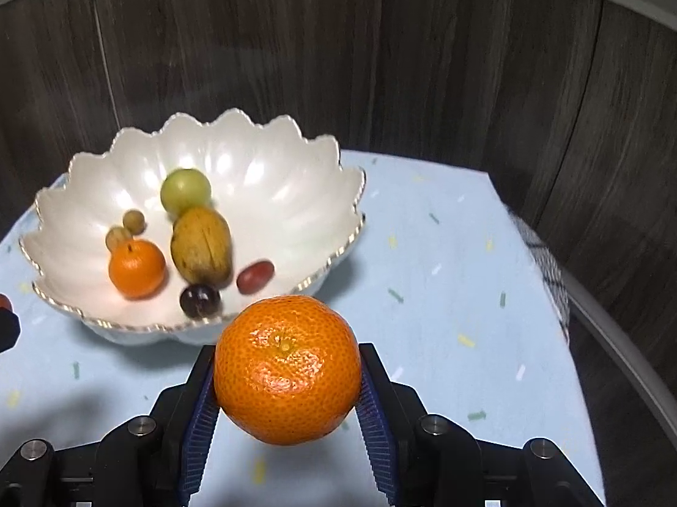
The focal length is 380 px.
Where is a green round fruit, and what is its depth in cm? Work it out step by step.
Location: (187, 189)
Edge pixels: (160, 199), (208, 180)
Apparent span = √((208 − 160)² + (199 − 180)²) = 52 px
True span ≈ 4.6 cm
Depth = focal length × true span / apparent span = 380 × 4.6 / 52 = 33.6 cm
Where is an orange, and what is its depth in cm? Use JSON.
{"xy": [288, 368], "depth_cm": 9.1}
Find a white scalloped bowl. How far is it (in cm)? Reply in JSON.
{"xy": [285, 196], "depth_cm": 36.4}
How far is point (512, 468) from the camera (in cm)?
6.3
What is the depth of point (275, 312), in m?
0.103
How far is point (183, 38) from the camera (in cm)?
45.3
